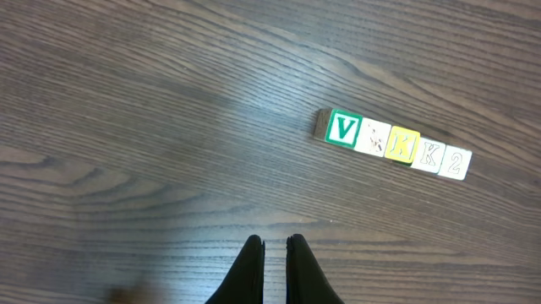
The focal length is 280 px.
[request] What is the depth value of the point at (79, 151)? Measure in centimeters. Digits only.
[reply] 23.4
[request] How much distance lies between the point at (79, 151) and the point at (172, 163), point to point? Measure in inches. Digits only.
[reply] 3.1
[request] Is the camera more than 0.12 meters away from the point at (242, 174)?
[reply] Yes
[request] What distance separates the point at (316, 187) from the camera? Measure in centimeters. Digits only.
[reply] 27.4
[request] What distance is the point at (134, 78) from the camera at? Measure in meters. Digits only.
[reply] 0.234
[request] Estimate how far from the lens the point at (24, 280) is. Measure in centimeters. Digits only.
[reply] 24.1
